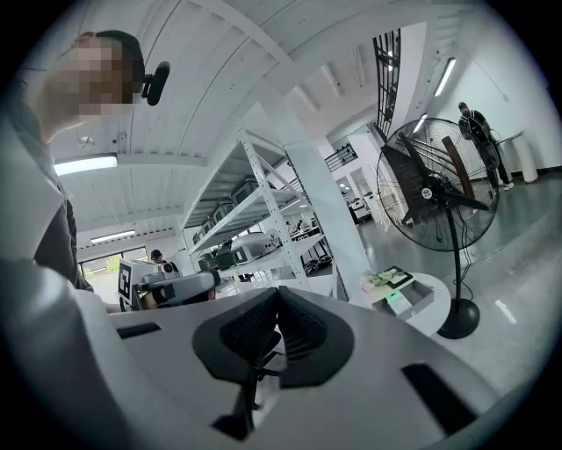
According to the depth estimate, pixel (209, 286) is 15.2 cm from the camera.
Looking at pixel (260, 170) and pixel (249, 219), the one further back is pixel (249, 219).
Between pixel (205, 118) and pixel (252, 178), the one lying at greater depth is pixel (205, 118).
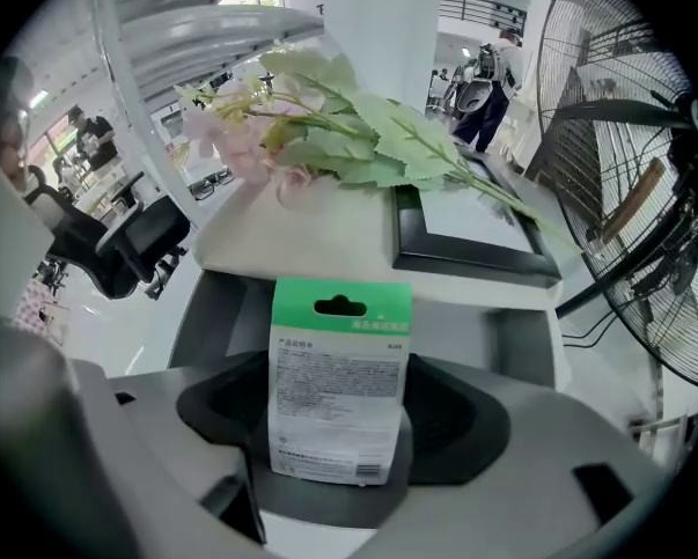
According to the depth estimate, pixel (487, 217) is 9.4 cm from the camera.
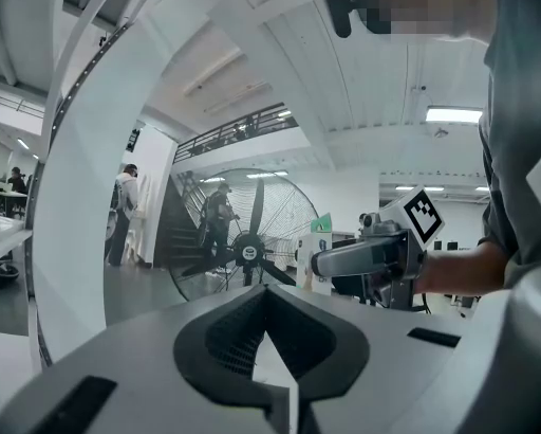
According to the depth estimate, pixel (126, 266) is 193.8 cm from the camera.
